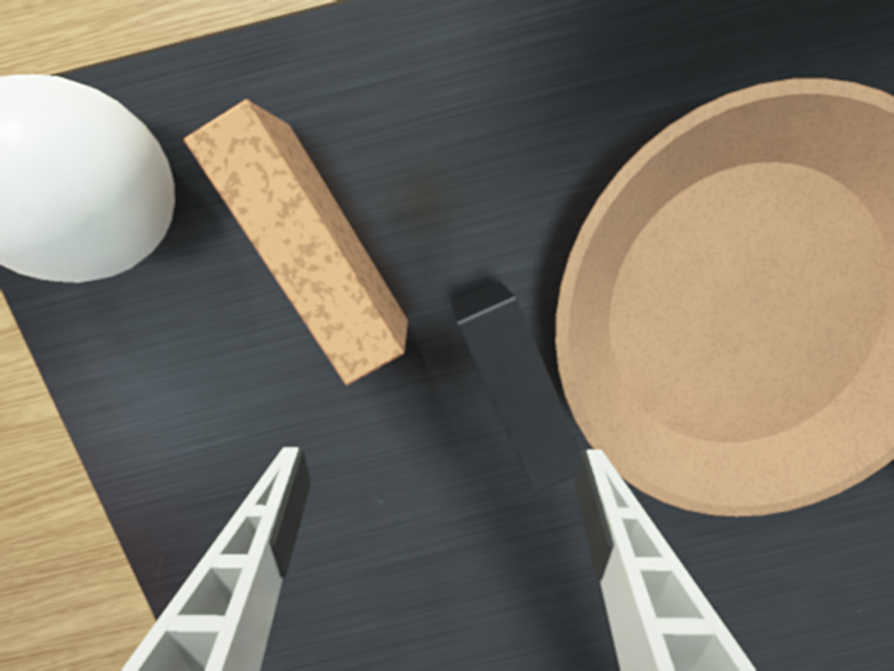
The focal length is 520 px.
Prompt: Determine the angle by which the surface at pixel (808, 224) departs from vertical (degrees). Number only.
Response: 90

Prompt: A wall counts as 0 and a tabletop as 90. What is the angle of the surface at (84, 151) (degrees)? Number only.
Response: 41

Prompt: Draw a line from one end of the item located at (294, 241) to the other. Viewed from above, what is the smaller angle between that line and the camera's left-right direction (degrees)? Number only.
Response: 60

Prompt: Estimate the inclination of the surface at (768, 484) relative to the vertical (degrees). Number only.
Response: 53

